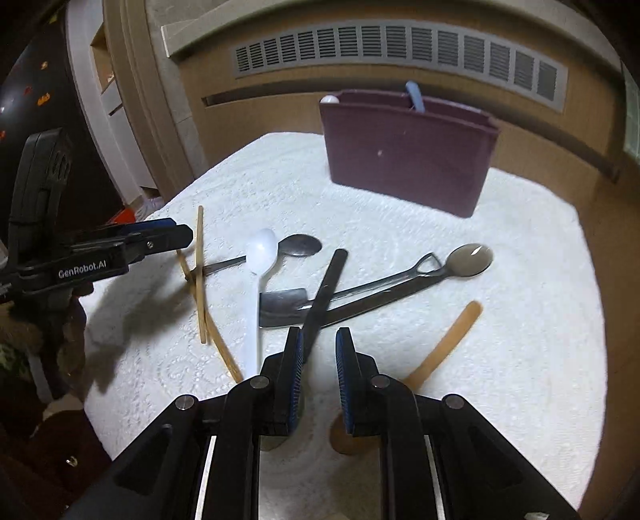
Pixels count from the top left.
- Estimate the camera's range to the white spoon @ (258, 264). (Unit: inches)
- 7.8 in
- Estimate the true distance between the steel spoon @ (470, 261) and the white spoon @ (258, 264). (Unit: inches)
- 6.9 in
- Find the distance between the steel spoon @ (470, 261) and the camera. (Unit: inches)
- 6.9 in
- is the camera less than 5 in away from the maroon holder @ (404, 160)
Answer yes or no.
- No
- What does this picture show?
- A black robot gripper reaches over a table covered with a white cloth, where spoons, chopsticks and other utensils lie in front of a dark purple container, with another robot arm at the left.
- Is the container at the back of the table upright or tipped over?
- Standing upright
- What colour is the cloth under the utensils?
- The cloth is white.
